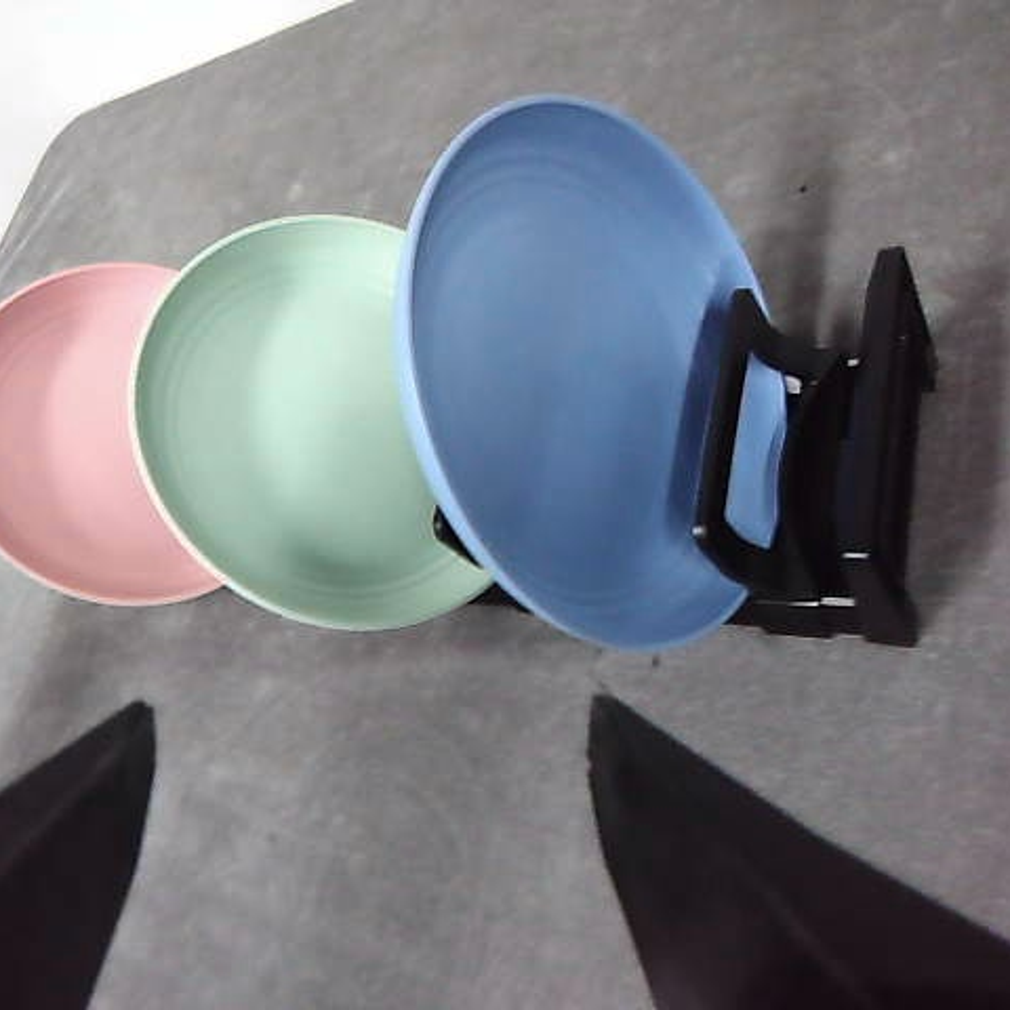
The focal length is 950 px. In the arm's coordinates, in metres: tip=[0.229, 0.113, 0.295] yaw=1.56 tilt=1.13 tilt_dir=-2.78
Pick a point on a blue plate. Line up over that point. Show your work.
Blue plate: at (573, 398)
Where the gripper would land: (884, 1007)
Gap right in the picture ≈ -0.028 m
Gap up in the picture ≈ 0.197 m
Picture right, in the arm's axes = (cos(yaw), sin(yaw)) = (cos(1.56), sin(1.56)) = (0.011, 1.000)
Picture up, in the arm's axes = (-sin(yaw), cos(yaw)) = (-1.000, 0.011)
Move = gap right × picture right + gap up × picture up = -0.028 × (0.011, 1.000) + 0.197 × (-1.000, 0.011) = (-0.197, -0.026) m
Target = tip + move = (0.229, 0.113) + (-0.197, -0.026) = (0.032, 0.087) m
Length of the move = √((-0.197)² + (-0.026)²) = 0.199 m
Lined up before the move (within 0.02 m)? 0.199 ≥ 0.02, so no
